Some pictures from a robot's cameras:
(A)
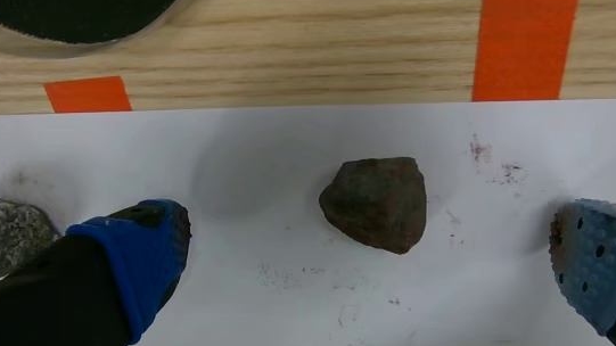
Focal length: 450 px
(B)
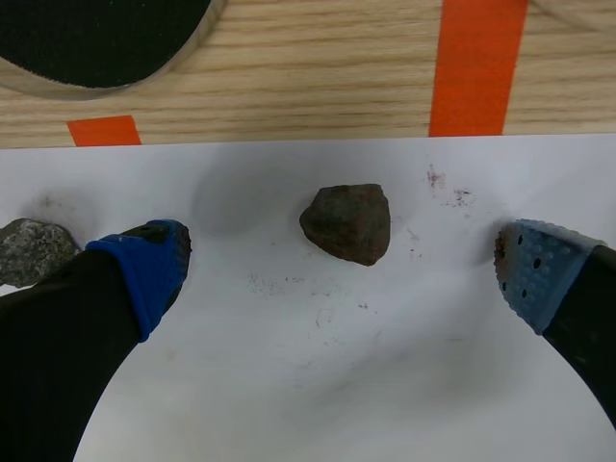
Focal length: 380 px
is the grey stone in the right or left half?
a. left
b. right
a. left
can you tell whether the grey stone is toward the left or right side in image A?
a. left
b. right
a. left
